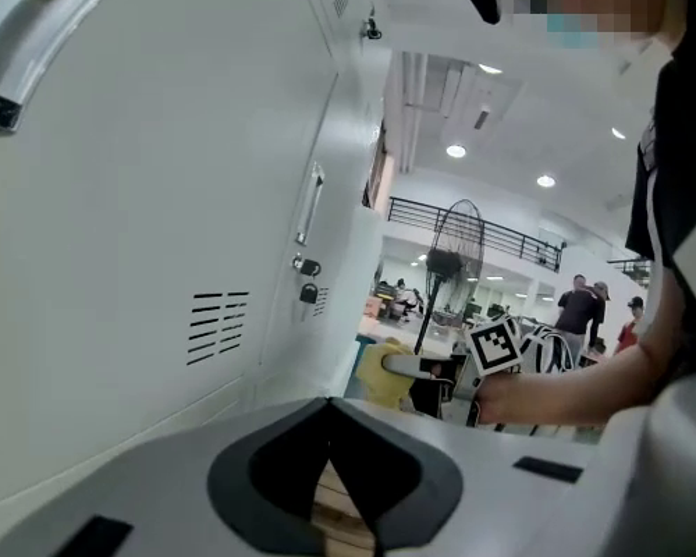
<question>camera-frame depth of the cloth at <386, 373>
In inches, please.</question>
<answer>12.1 inches from the camera.</answer>
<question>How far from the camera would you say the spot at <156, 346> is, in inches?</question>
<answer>3.9 inches, roughly.</answer>
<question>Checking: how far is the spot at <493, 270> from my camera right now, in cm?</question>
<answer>Its depth is about 508.4 centimeters.</answer>
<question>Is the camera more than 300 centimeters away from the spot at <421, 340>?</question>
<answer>no</answer>
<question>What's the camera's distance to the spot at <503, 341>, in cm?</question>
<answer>I'd estimate 24.6 centimeters.</answer>
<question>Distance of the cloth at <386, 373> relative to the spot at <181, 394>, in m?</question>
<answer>Straight line: 0.274 meters.</answer>
